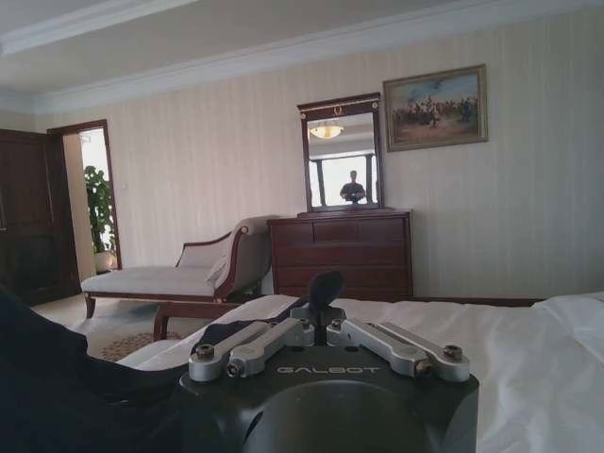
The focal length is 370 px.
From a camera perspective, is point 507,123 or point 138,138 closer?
point 507,123

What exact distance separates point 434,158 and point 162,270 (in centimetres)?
278.3

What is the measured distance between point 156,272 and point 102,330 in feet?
2.401

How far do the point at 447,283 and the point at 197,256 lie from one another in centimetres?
241.6

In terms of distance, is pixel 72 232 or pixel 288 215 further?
pixel 72 232

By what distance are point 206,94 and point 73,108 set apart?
182.1cm

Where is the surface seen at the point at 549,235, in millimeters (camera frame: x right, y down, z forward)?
(1995, 47, 2893)

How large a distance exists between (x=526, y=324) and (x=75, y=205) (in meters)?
5.075

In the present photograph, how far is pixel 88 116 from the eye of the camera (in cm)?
426.6

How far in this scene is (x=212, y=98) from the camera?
372.1 centimetres

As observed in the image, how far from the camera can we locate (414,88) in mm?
3100

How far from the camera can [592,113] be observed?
272.3 centimetres

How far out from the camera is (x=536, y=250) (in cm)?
293.4

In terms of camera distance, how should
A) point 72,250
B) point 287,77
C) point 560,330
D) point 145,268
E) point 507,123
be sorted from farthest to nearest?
point 72,250 > point 145,268 > point 287,77 > point 507,123 > point 560,330

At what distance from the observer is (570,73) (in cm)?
274.2

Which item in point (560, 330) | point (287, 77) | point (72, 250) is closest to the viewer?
point (560, 330)

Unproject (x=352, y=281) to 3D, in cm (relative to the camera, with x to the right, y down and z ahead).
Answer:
(43.6, 41.3, 292.7)

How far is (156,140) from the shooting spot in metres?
3.995

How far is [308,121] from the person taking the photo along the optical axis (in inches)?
133.19

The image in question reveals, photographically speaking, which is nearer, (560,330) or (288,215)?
(560,330)

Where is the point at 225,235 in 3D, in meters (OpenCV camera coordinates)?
(-0.736, 0.060, 3.771)

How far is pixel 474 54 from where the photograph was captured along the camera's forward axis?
2934mm

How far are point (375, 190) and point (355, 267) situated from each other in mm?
766
